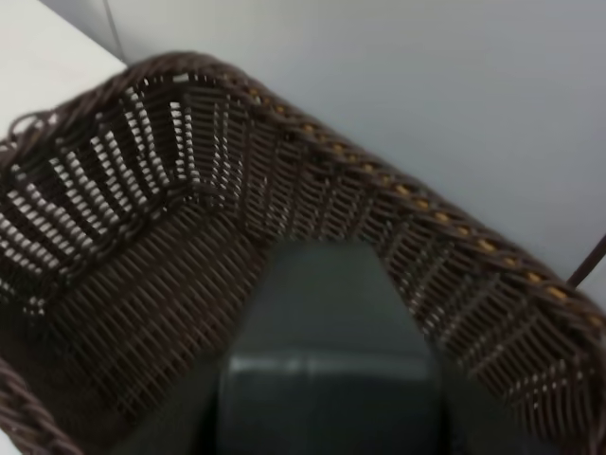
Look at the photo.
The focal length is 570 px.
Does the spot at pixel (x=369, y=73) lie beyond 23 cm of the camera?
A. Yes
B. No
A
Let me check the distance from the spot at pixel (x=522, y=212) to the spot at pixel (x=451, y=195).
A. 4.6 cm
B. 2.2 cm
A
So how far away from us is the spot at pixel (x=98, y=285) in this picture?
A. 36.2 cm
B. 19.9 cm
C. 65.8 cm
A
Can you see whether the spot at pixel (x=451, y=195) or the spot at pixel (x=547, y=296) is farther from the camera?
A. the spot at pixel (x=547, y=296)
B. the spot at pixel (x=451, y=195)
B
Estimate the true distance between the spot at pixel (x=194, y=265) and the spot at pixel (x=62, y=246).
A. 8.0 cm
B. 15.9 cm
A
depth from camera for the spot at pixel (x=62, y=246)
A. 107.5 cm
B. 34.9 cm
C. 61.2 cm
B
